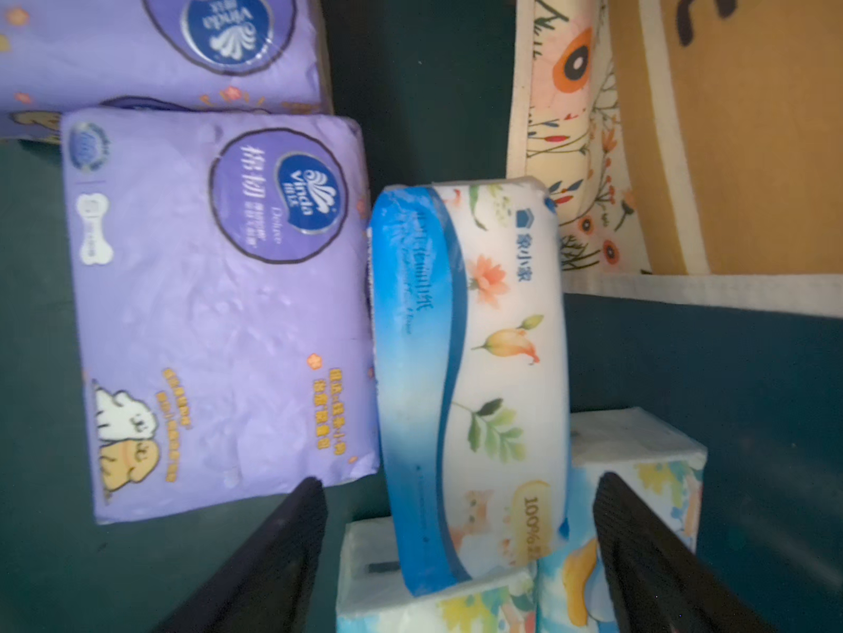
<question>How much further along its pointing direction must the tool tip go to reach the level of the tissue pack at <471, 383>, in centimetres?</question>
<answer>Estimated 3 centimetres.</answer>
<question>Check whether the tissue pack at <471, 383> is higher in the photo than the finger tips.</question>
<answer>Yes.</answer>
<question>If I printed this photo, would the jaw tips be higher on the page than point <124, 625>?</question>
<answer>Yes.</answer>
